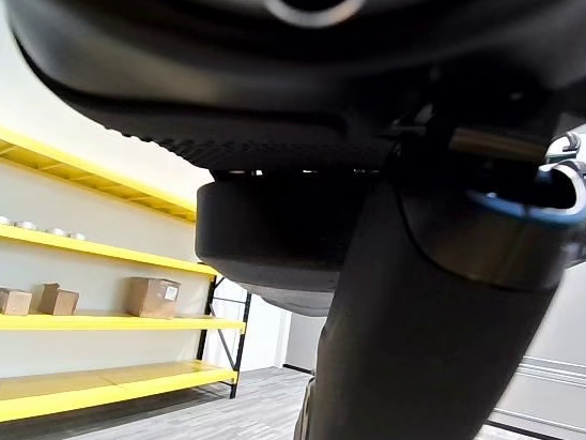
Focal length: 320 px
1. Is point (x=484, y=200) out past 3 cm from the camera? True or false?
True.
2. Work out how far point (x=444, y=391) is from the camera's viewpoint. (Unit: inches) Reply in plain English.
Measured from the camera, point (x=444, y=391) is 2.9 in away.
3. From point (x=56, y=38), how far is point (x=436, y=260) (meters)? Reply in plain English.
The vector from point (x=56, y=38) to point (x=436, y=260) has a length of 0.076 m.
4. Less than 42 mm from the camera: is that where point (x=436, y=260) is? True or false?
False.
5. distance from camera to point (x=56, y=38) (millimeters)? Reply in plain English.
Relative to the camera, point (x=56, y=38) sits at a depth of 54 mm.
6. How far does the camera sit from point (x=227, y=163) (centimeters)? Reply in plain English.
The range from the camera to point (x=227, y=163) is 9.8 cm.
